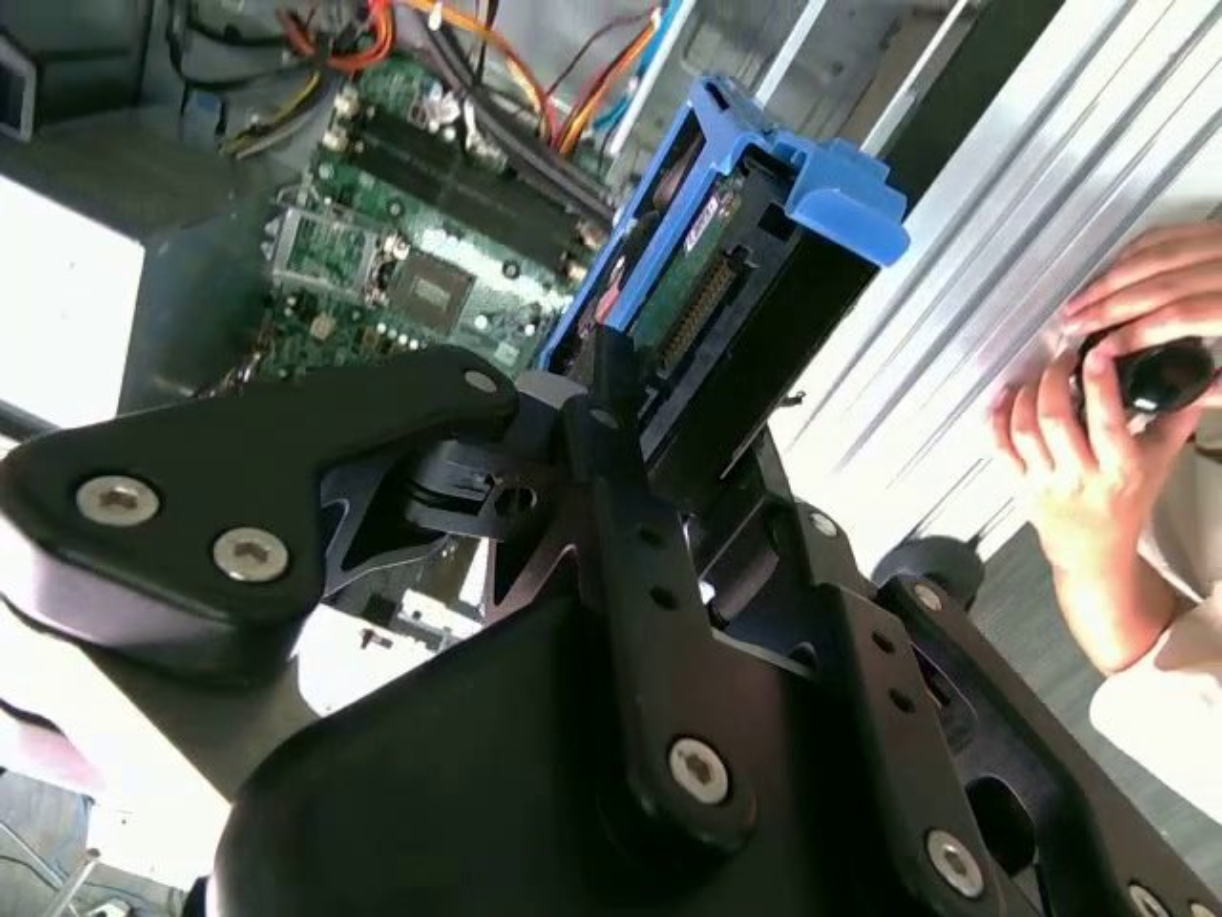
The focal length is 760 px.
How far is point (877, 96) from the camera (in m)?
0.36
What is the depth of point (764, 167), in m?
0.13
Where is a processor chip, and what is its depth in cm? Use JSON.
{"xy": [430, 291], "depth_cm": 45.9}
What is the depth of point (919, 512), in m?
0.53
